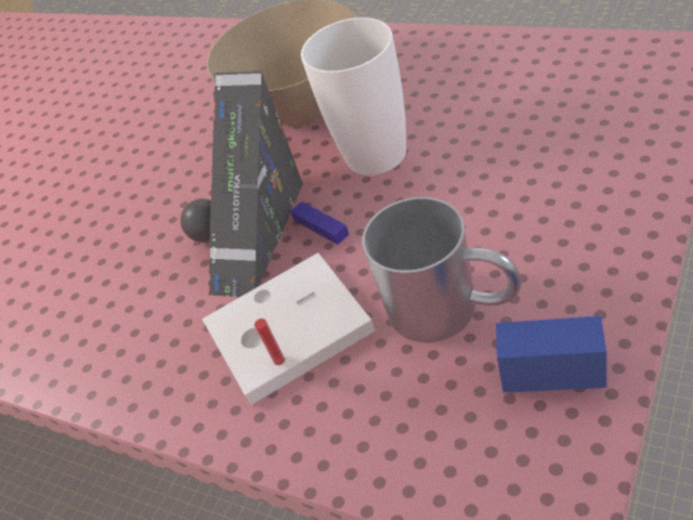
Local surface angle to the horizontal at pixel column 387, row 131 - 84 deg
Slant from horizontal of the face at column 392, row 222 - 89 deg
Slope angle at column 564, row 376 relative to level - 90 deg
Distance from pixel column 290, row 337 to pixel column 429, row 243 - 13.8 cm
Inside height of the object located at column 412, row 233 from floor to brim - 8.7 cm
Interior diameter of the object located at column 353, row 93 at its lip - 8.1 cm
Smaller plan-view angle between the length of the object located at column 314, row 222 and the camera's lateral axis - 44 deg
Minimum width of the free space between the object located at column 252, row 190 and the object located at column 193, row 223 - 0.7 cm
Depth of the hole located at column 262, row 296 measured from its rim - 0.6 cm
